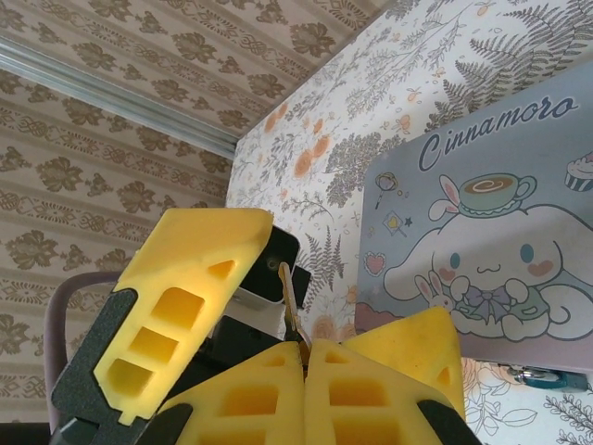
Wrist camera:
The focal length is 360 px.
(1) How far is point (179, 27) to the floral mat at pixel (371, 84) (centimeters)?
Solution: 33.3 cm
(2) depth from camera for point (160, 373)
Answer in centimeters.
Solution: 9.3 cm
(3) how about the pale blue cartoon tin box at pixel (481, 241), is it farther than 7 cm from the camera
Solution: Yep
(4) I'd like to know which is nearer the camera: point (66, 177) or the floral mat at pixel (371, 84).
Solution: The floral mat at pixel (371, 84)
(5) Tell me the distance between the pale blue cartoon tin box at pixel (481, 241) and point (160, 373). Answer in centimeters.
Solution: 15.1 cm
